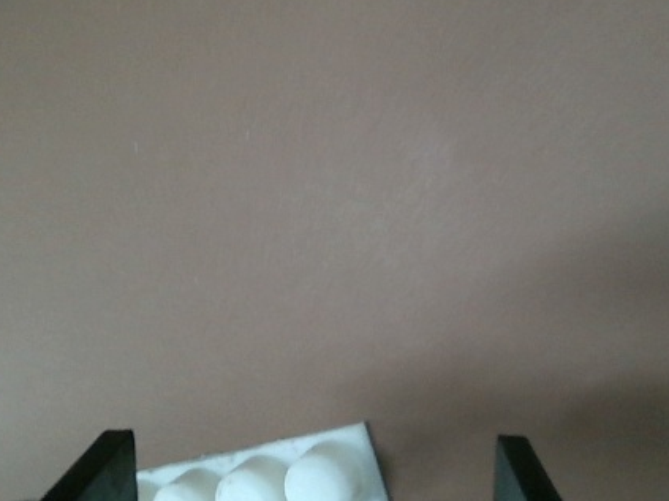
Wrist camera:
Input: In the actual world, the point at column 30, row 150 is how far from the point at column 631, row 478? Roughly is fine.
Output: I get 0.29 meters.
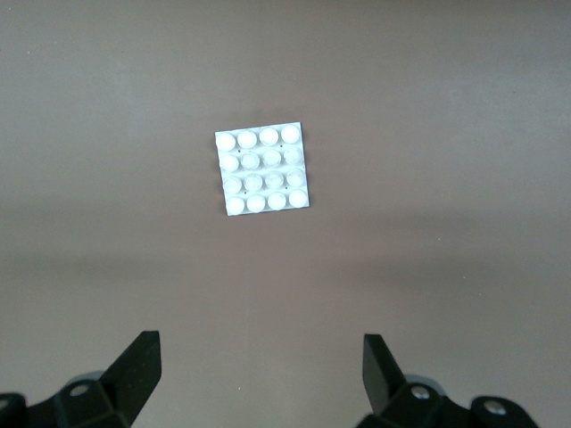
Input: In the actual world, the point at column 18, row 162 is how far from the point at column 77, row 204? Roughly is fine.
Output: I get 0.11 meters.
